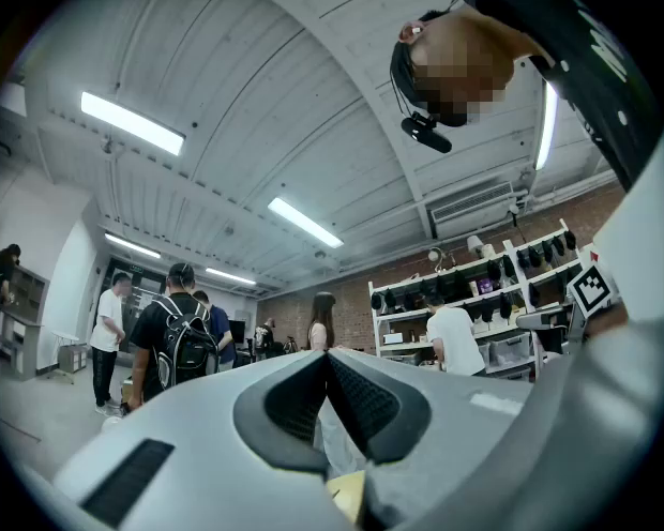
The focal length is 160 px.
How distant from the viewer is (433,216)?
2123mm

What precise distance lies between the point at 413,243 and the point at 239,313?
549.6 cm

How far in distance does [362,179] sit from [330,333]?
1.796 m

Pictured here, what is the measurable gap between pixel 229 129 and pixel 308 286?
3.700m

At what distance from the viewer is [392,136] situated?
122.0 cm

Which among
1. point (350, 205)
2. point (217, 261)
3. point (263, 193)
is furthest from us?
point (217, 261)

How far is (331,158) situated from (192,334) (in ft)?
6.433

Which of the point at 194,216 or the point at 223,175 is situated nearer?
the point at 223,175

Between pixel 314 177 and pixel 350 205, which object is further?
pixel 350 205

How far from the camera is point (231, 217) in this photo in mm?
2046

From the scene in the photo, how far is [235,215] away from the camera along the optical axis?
2.029 metres

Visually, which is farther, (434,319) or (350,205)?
(350,205)

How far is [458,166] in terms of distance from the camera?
1.601 metres

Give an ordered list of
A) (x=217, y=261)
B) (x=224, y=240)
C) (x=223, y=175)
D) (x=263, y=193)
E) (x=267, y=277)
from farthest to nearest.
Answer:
1. (x=267, y=277)
2. (x=217, y=261)
3. (x=224, y=240)
4. (x=263, y=193)
5. (x=223, y=175)

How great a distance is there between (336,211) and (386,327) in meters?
2.163

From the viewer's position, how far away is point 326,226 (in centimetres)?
268.6

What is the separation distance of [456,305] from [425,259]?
1.239m

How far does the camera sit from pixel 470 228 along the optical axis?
2.211 m

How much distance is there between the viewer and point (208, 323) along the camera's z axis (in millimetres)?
867

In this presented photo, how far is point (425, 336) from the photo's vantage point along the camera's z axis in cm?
191.4

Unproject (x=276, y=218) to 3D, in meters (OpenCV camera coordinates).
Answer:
(-0.871, -0.743, 2.439)

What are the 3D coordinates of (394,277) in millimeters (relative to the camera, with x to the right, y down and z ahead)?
(1215, 238, 3032)

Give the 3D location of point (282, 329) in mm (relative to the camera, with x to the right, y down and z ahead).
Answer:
(-1467, 1890, 4477)
